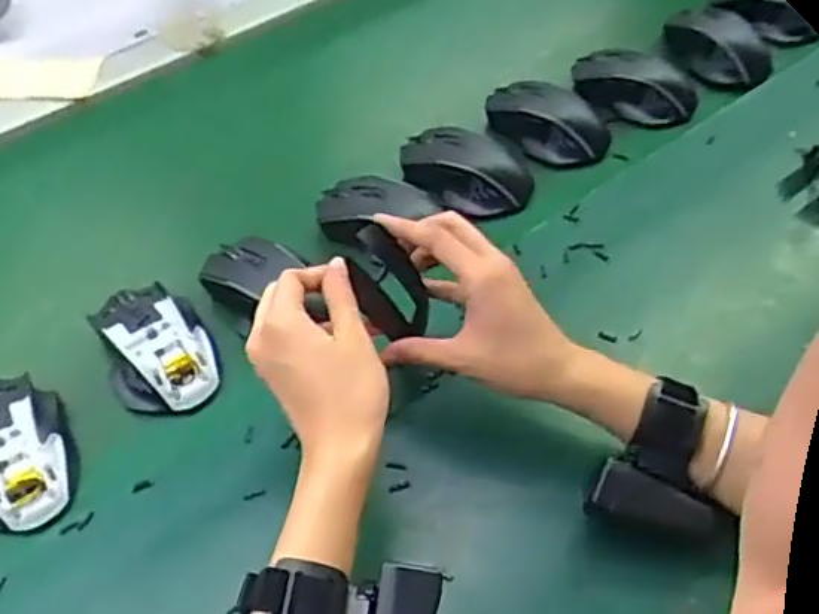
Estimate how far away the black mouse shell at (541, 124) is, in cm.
75.5
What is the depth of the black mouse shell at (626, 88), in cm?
78.5
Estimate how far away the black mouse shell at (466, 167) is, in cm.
71.6
